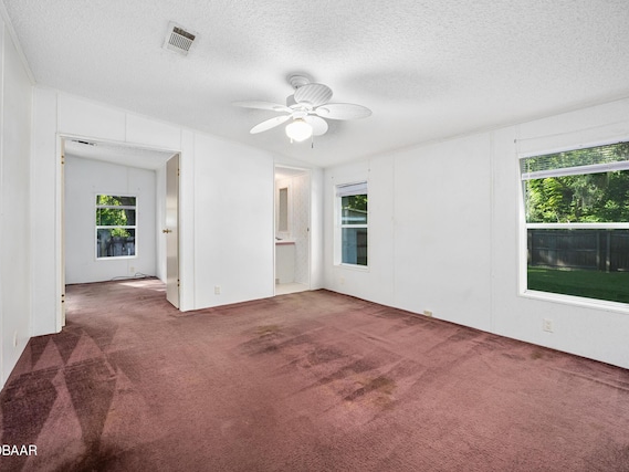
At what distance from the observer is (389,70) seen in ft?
7.94

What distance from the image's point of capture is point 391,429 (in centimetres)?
174

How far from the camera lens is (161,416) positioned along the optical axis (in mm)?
1787

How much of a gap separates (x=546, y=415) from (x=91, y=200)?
8.15 metres

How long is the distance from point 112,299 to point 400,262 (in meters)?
4.81

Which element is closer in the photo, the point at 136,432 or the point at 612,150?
the point at 136,432

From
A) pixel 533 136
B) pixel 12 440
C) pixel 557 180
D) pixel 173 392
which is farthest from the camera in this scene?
pixel 557 180

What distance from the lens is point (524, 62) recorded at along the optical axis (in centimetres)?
221

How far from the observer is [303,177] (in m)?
5.86

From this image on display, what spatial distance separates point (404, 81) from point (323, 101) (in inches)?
31.9

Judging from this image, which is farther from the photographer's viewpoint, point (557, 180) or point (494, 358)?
point (557, 180)

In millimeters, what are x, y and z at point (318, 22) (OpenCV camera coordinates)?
(24, -1437, 1938)

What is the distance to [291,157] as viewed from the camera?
17.2 ft

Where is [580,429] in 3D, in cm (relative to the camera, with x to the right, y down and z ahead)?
(159, 116, 180)

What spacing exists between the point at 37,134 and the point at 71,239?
12.6ft

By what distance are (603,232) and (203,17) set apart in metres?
7.08

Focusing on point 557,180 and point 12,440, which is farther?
point 557,180

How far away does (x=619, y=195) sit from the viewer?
3118 millimetres

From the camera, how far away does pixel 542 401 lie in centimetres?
209

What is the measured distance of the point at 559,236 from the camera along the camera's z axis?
645 cm

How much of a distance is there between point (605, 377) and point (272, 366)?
273 cm

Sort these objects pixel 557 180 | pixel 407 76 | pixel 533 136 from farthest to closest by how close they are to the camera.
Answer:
pixel 557 180 → pixel 533 136 → pixel 407 76

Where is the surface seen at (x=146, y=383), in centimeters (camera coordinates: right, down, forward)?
(-131, 115, 218)
